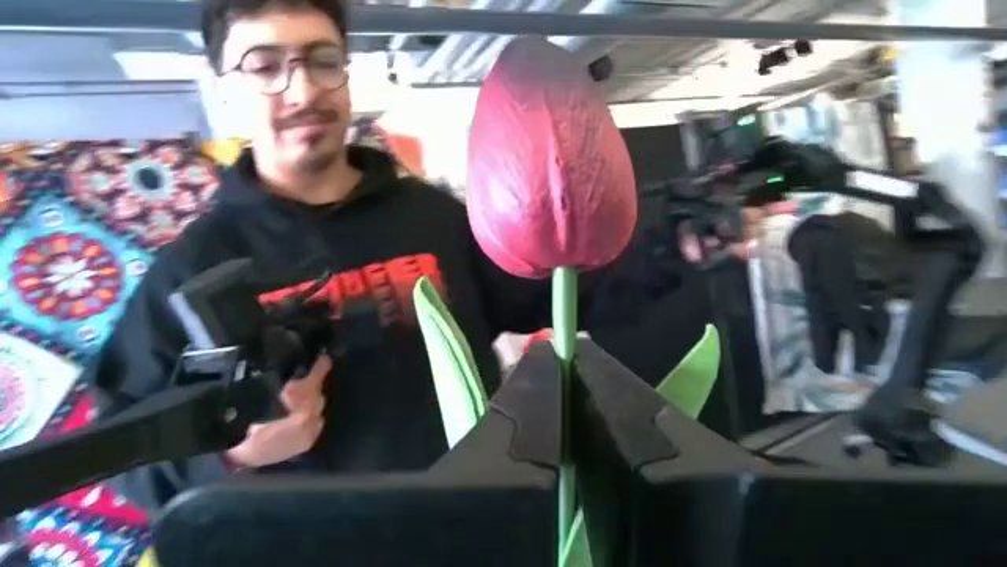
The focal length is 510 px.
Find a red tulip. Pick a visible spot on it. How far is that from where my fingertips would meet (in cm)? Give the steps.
Where the fingertips would meet: pixel (551, 368), depth: about 10.9 cm
Red tulip: pixel (551, 191), depth: about 9.9 cm
Ahead = object depth - fingertip depth = 9.9 - 10.9 = -1.0 cm
Right of the fingertips: about -0.1 cm
Down from the fingertips: about -3.6 cm
Total distance = sqrt(ahead^2 + right^2 + down^2) = sqrt((-1.0)^2 + (-0.1)^2 + (-3.6)^2) = 3.7 cm
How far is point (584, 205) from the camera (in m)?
0.101
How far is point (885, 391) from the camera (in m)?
0.718
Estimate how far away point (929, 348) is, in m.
0.698
